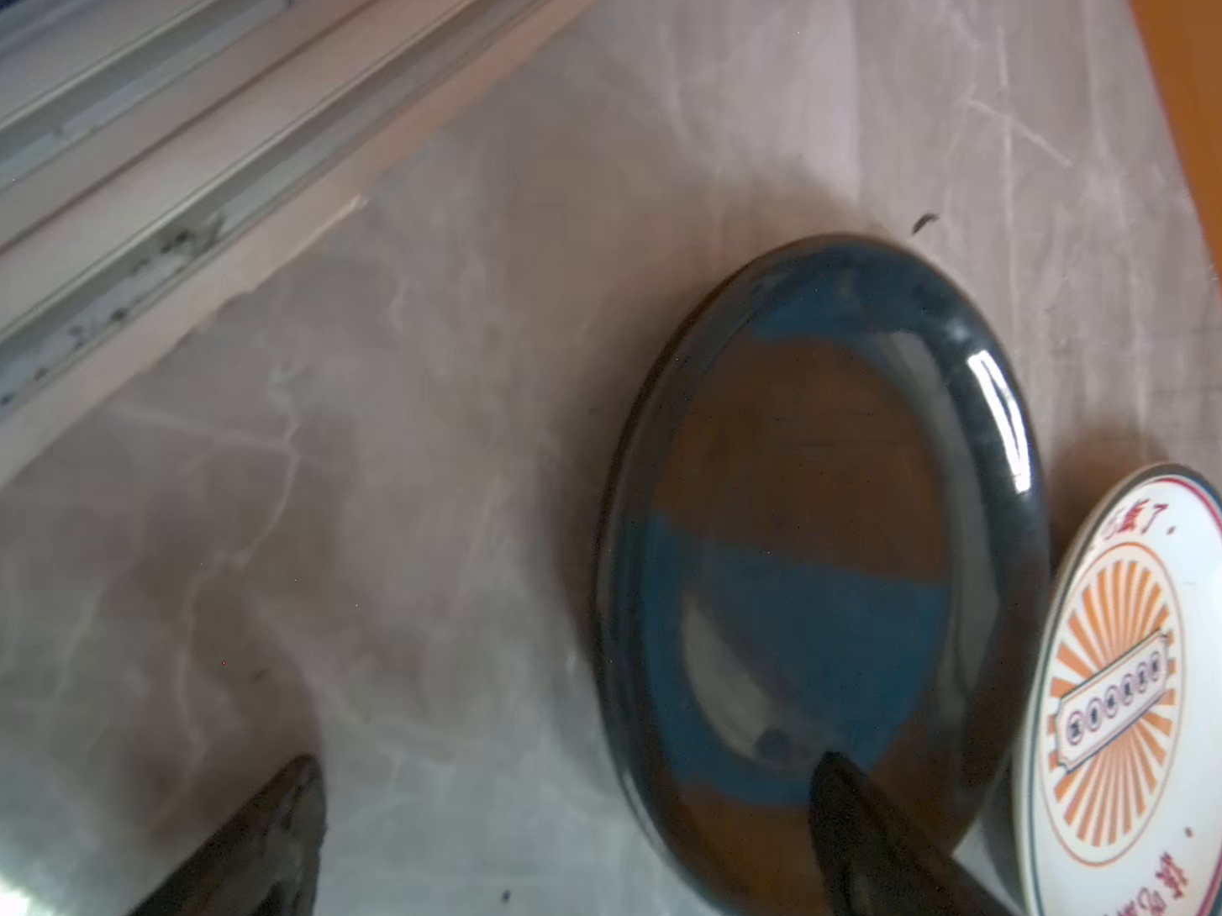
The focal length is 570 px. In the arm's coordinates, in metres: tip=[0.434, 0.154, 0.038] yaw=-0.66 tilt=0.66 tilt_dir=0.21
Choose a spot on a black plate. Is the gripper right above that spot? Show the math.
Black plate: pixel (823, 561)
Going straight down, the gripper lands at: (522, 732)
Error right in the image ≈ 0.081 m
Error up in the image ≈ 0.028 m
Image right, in the arm's axes = (cos(yaw), sin(yaw)) = (cos(-0.66), sin(-0.66)) = (0.790, -0.613)
Image up, in the arm's axes = (-sin(yaw), cos(yaw)) = (0.613, 0.790)
Move = error right × image right + error up × image up = 0.081 × (0.790, -0.613) + 0.028 × (0.613, 0.790) = (0.081, -0.028) m
Goal = tip + move = (0.434, 0.154) + (0.081, -0.028) = (0.515, 0.126) m
Length of the move = √(0.081² + (-0.028)²) = 0.086 m
Lined up (within 0.02 m)? 0.086 ≥ 0.02, so no
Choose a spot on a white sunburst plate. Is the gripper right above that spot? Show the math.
White sunburst plate: pixel (1131, 785)
Going straight down, the gripper lands at: (522, 732)
Error right in the image ≈ 0.250 m
Error up in the image ≈ -0.063 m
Image right, in the arm's axes = (cos(yaw), sin(yaw)) = (cos(-0.66), sin(-0.66)) = (0.790, -0.613)
Image up, in the arm's axes = (-sin(yaw), cos(yaw)) = (0.613, 0.790)
Move = error right × image right + error up × image up = 0.250 × (0.790, -0.613) + (-0.063) × (0.613, 0.790) = (0.159, -0.203) m
Goal = tip + move = (0.434, 0.154) + (0.159, -0.203) = (0.593, -0.049) m
Length of the move = √(0.159² + (-0.203)²) = 0.258 m
Lined up (within 0.02 m)? 0.258 ≥ 0.02, so no
